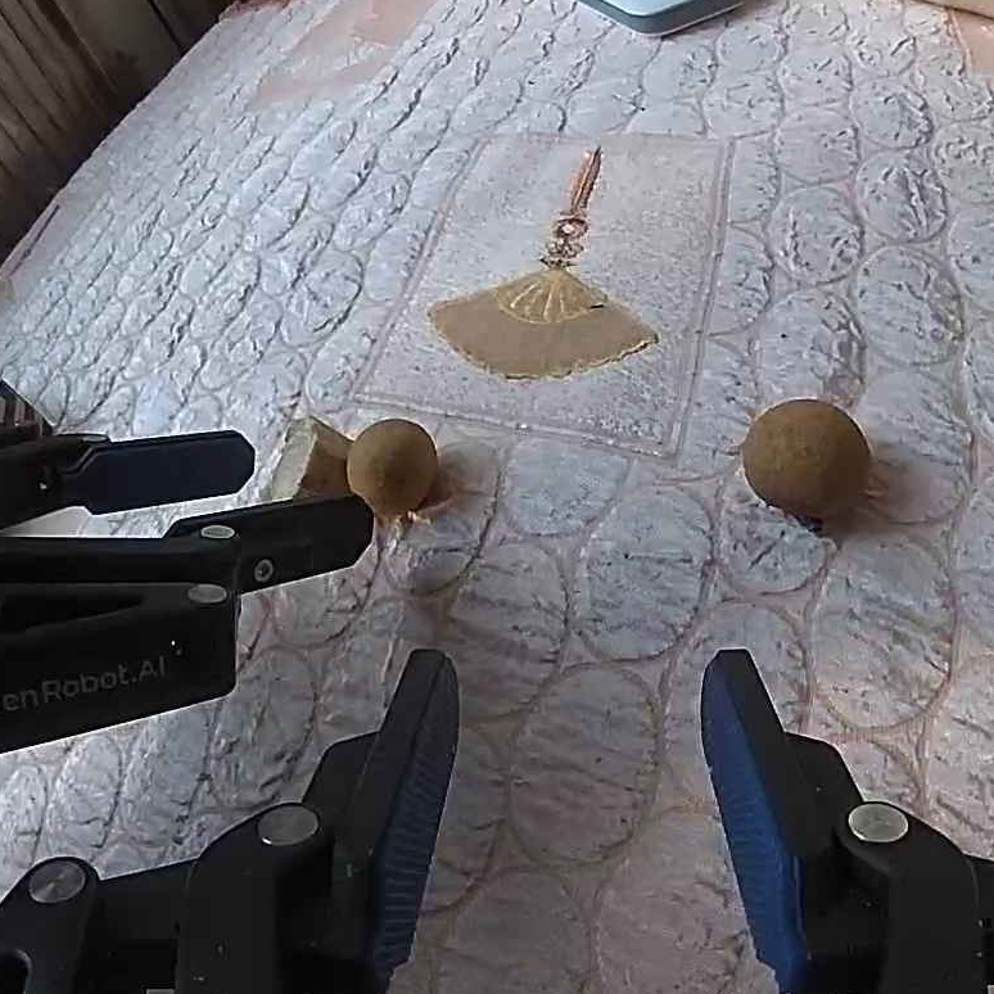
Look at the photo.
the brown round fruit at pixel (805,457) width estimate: 28 millimetres
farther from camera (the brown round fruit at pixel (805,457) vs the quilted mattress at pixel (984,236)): The quilted mattress
